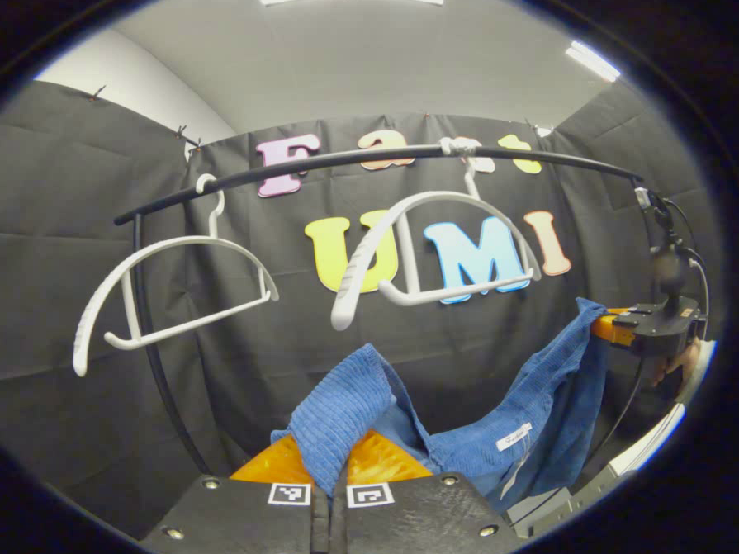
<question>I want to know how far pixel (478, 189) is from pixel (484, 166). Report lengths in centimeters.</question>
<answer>15.3</answer>
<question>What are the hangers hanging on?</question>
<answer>A black rail</answer>
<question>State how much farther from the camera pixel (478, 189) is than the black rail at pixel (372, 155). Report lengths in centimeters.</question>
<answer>62.4</answer>
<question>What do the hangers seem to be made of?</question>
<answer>Plastic</answer>
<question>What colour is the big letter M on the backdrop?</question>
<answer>Light blue</answer>
